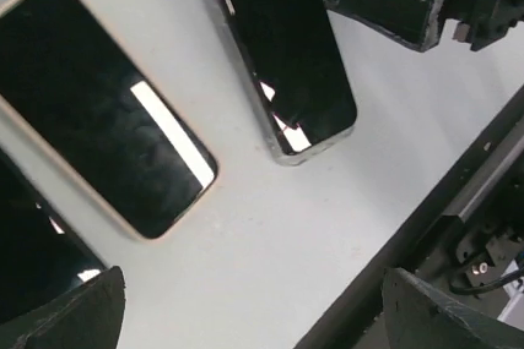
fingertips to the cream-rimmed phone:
174mm
